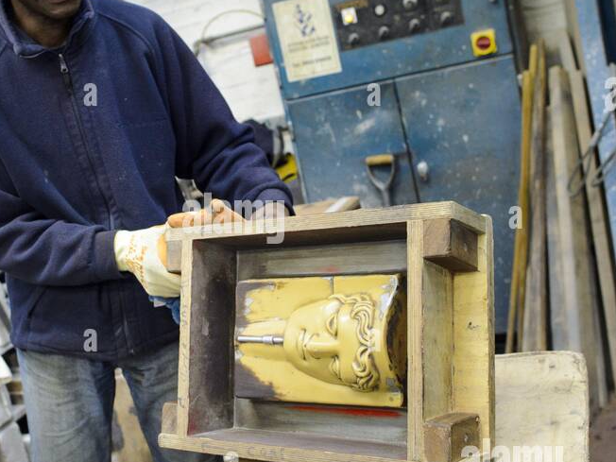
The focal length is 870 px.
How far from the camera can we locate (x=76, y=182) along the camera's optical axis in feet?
5.59

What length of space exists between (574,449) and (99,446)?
1.01m

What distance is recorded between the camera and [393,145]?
3297mm

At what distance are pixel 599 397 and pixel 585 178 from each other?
29.0 inches

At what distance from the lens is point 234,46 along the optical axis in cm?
407

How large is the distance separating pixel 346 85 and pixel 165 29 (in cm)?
150

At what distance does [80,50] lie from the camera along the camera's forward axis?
1.71 metres

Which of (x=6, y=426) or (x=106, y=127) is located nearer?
(x=106, y=127)

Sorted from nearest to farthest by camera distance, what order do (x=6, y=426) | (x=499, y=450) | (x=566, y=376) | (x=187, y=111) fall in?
(x=499, y=450)
(x=566, y=376)
(x=187, y=111)
(x=6, y=426)

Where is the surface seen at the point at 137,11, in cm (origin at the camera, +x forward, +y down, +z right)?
(182, -46, -36)

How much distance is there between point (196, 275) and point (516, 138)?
2026 mm

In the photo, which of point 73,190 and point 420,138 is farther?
point 420,138

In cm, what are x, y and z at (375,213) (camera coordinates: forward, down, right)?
(126, -3, 10)

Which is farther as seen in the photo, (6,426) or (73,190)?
(6,426)

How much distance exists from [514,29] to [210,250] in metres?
2.01

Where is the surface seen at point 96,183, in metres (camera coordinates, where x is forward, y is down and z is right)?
(1.70, -0.09, -0.42)

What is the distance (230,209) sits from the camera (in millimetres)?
1555

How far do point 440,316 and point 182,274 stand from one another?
1.37 feet

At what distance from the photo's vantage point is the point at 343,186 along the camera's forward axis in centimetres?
340

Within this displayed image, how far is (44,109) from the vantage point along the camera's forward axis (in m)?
1.68

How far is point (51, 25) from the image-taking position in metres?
1.69

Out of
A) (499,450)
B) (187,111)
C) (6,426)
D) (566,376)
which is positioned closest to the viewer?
(499,450)

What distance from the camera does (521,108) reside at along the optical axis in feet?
10.3
